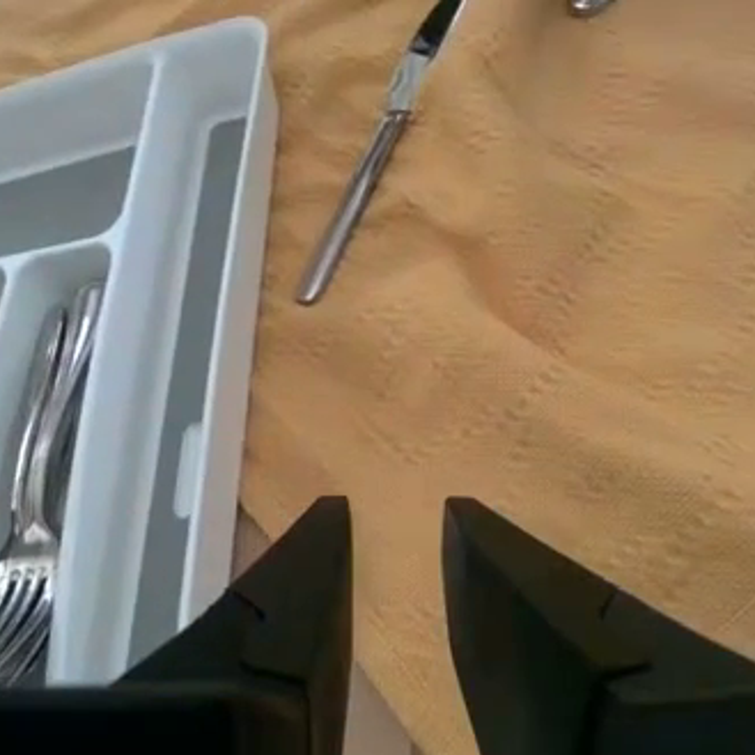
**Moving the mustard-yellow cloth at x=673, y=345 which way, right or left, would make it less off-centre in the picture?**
left

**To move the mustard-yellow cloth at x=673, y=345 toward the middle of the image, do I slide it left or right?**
left

